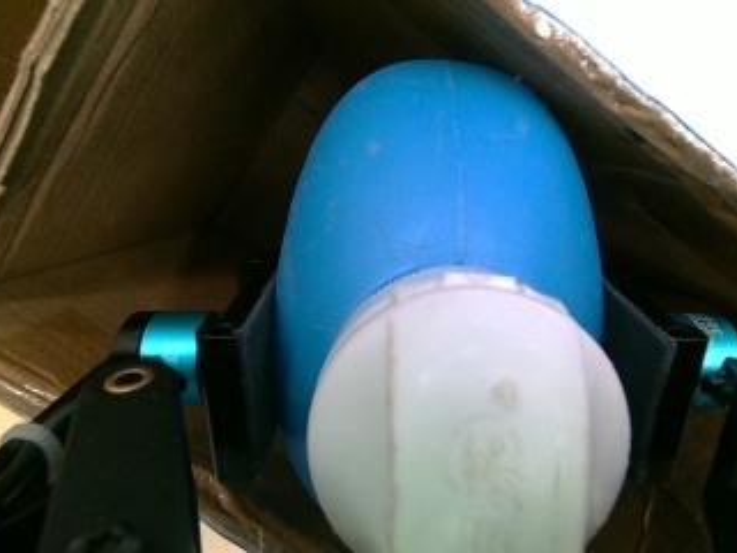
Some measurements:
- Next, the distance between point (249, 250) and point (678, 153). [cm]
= 19.3
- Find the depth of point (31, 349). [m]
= 0.094
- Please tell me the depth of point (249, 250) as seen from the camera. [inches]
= 9.3
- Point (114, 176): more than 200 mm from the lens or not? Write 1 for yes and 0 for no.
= 0
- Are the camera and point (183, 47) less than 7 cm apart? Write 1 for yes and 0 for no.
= 0
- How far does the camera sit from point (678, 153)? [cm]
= 7.0
